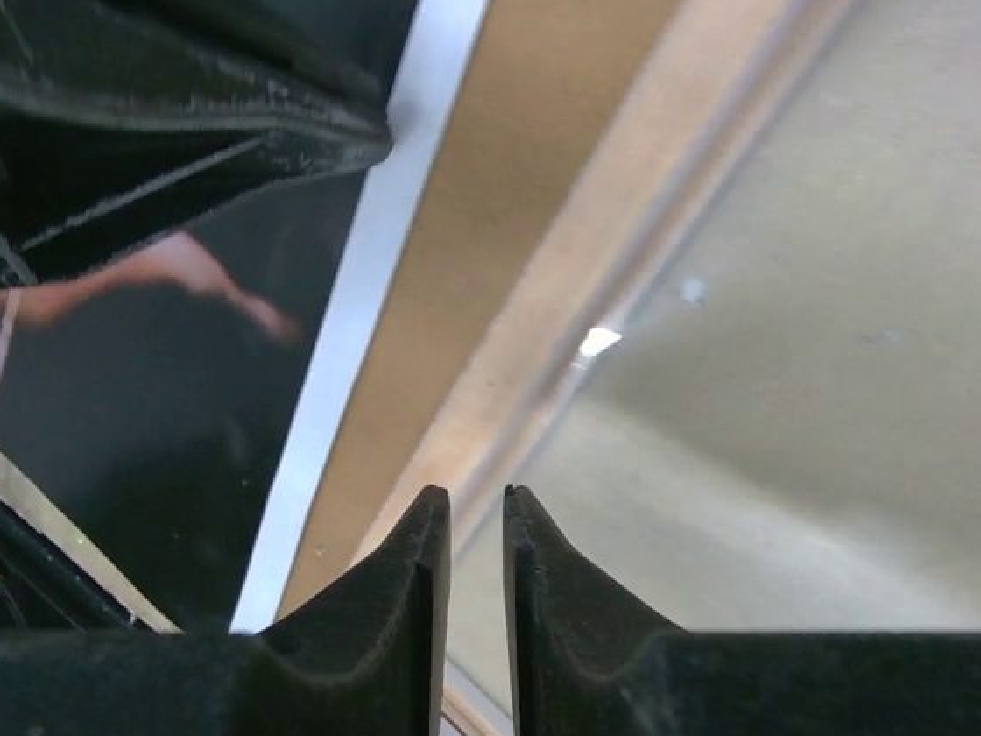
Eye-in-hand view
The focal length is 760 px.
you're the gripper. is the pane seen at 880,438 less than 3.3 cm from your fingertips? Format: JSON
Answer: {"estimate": false}
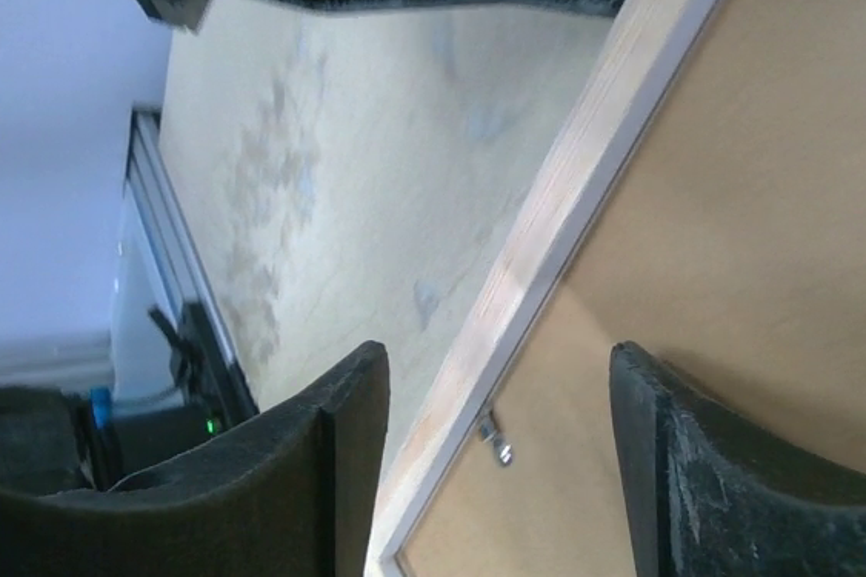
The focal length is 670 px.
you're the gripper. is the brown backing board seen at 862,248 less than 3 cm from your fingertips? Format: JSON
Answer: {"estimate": false}
